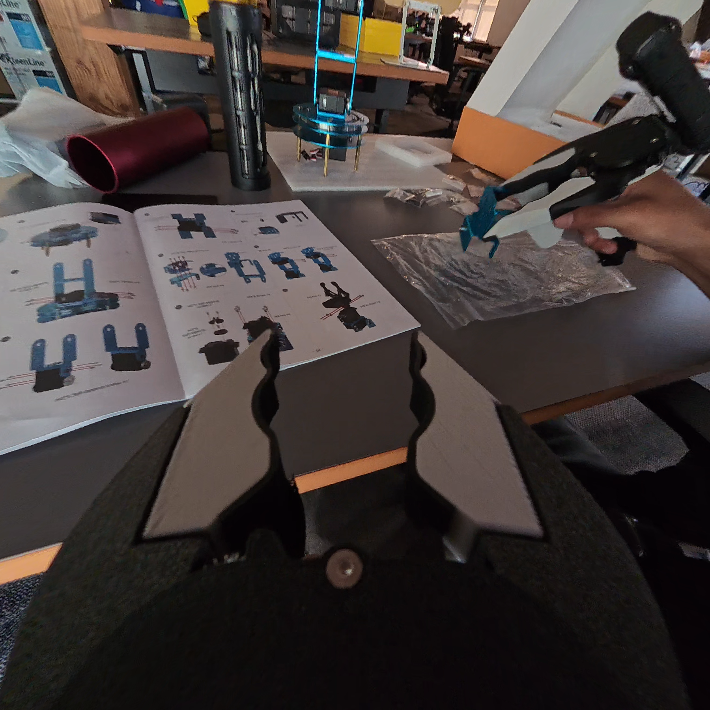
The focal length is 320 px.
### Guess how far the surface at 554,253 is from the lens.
approximately 0.451 metres

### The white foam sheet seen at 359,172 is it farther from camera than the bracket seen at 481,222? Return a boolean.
true

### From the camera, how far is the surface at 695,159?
approximately 2.603 metres

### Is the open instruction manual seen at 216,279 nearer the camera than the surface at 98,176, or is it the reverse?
the open instruction manual seen at 216,279

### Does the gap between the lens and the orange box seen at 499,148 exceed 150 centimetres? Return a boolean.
false

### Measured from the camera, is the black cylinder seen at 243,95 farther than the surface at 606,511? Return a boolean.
true

